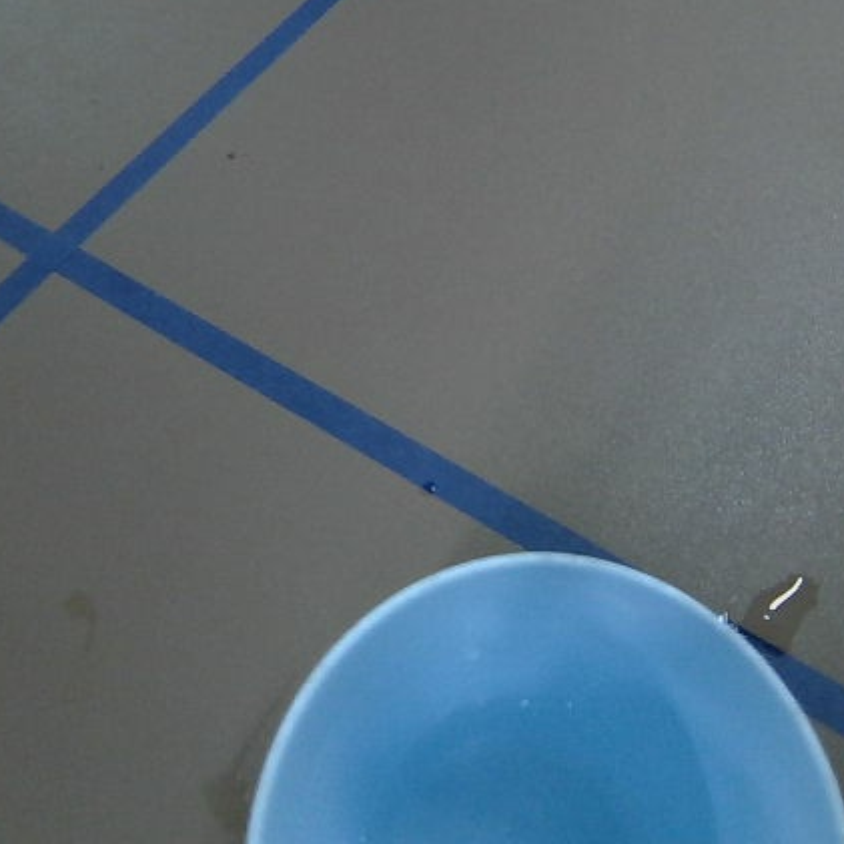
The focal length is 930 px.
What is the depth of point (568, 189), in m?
0.281
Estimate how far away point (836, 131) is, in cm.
29.1
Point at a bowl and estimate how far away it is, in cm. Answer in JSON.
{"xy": [524, 698], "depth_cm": 18.0}
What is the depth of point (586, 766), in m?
0.186
